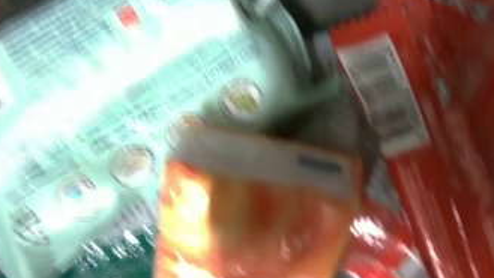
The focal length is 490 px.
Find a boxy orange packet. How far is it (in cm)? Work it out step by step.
Position in the image: (262, 193)
Endpoints: (159, 232), (338, 264)
Size in pixels = √((338 − 159)² + (264 − 232)²) = 182 px
Physical size ≈ 4.8 cm
Depth = focal length × physical size / size in pixels = 490 × 4.8 / 182 = 12.9 cm
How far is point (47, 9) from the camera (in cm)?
15.2
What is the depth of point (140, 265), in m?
0.175
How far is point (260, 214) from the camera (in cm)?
12.5
